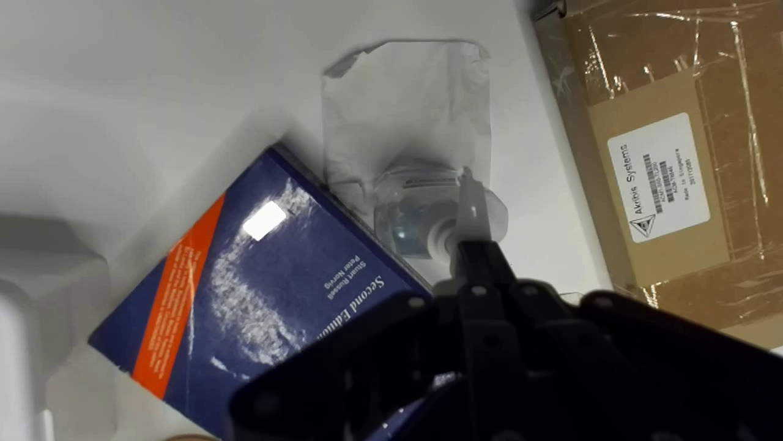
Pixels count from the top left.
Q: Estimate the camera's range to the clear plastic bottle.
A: The clear plastic bottle is at a depth of 227 mm.
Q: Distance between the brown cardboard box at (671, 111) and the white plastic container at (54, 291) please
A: The distance from the brown cardboard box at (671, 111) to the white plastic container at (54, 291) is 380 mm.
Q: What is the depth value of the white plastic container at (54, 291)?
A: The camera sees the white plastic container at (54, 291) at a depth of 244 mm.
